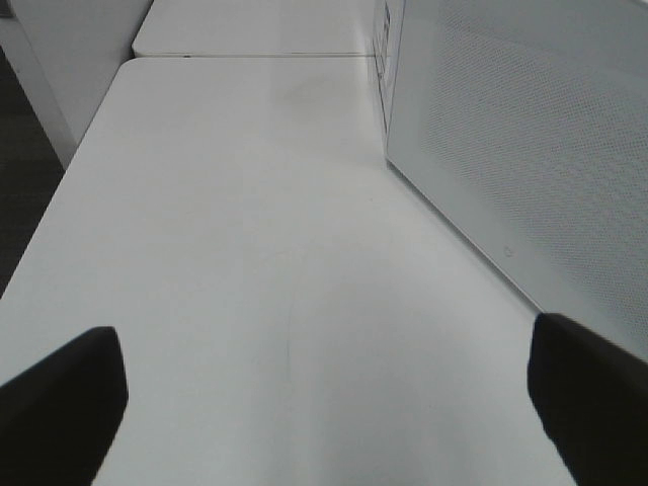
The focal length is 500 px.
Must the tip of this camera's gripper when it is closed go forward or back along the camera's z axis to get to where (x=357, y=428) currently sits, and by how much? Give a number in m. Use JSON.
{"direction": "forward", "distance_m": 0.238}

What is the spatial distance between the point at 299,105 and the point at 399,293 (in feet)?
0.973

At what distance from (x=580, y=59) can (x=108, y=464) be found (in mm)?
398

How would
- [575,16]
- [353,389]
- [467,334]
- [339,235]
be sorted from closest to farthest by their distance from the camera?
[575,16] < [353,389] < [467,334] < [339,235]

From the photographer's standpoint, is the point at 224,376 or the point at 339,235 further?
the point at 339,235

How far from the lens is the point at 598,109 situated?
297 mm

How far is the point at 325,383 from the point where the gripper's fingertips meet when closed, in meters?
0.277

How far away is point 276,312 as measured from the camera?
1.393 ft

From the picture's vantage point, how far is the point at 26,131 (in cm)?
175.0

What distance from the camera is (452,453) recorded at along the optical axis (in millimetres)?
347

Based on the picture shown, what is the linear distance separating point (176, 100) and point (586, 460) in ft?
2.030

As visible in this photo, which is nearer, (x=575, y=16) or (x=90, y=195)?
(x=575, y=16)

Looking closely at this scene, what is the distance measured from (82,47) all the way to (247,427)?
18.66 inches

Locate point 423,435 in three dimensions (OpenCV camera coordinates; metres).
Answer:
(0.072, 0.152, 0.355)

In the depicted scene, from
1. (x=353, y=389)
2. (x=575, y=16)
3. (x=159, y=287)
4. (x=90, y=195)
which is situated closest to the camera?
(x=575, y=16)

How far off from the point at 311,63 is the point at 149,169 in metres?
0.277

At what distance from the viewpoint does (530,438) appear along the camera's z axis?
13.94 inches

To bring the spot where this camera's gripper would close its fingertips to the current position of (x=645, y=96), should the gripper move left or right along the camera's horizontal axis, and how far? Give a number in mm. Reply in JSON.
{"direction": "right", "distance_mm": 173}

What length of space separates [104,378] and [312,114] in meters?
0.531

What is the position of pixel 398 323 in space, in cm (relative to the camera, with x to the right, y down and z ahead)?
(6.4, 8.5, 41.7)

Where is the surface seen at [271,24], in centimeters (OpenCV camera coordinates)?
(-7.6, -29.9, 76.5)

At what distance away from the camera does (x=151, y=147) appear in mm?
573

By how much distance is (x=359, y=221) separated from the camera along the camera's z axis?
1.622ft

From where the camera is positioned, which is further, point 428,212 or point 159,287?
point 428,212

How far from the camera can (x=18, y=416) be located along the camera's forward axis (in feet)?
0.269

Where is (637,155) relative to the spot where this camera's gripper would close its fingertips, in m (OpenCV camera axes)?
(0.179, -0.069, 0.165)

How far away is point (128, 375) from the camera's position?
0.387m
